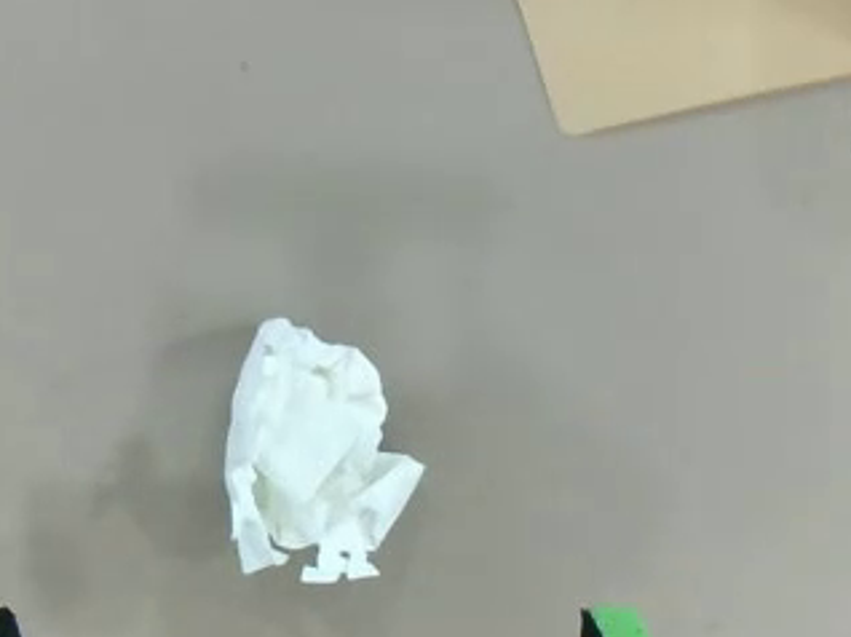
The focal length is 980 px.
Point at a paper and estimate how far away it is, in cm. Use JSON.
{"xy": [311, 480], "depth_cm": 22.1}
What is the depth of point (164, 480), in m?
0.26
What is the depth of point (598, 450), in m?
0.26
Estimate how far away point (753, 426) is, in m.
0.26
